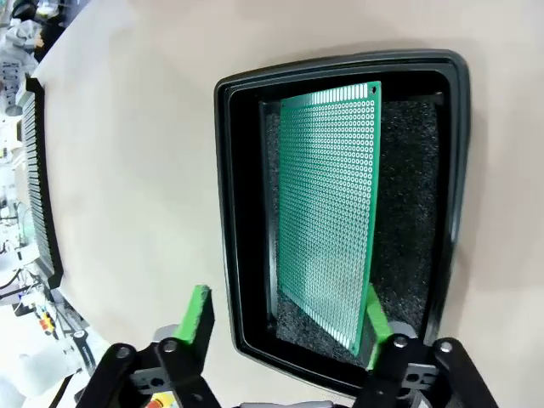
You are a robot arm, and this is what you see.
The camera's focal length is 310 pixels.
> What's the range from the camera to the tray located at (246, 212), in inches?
Approx. 7.6 in.
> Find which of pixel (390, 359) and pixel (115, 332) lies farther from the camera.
Pixel (115, 332).
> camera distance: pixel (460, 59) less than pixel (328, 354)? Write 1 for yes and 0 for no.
1
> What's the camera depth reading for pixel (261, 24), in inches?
Approx. 6.9 in.
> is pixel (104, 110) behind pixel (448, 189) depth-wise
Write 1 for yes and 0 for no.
1
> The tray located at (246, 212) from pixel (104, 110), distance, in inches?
Approx. 10.1 in.
